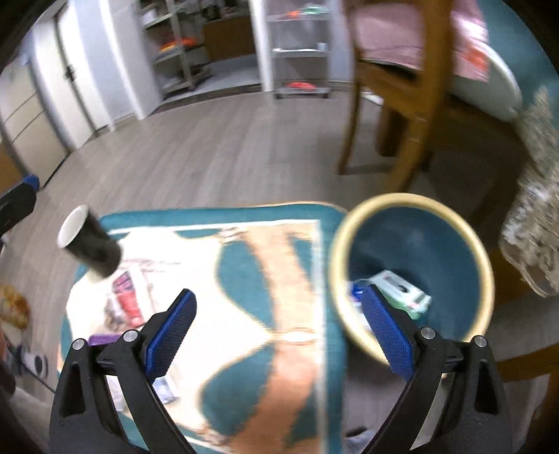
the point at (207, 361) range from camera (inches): 9
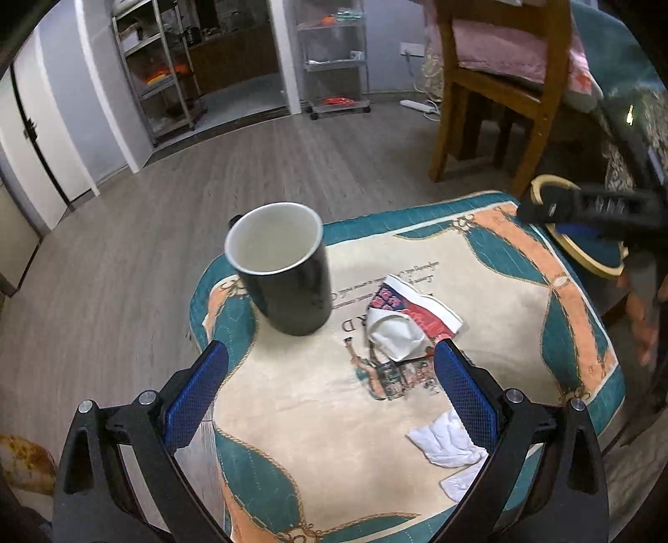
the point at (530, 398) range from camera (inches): 7
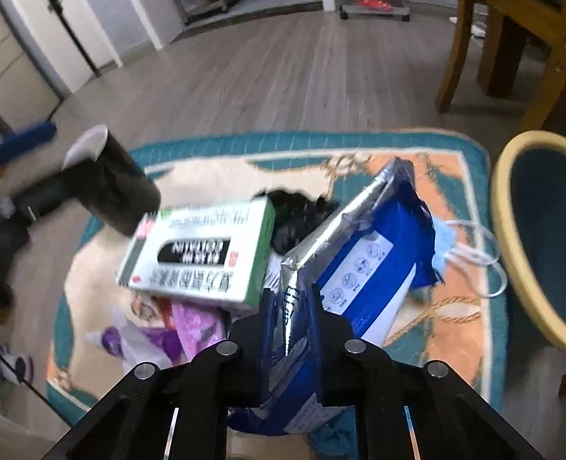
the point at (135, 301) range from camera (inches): 10
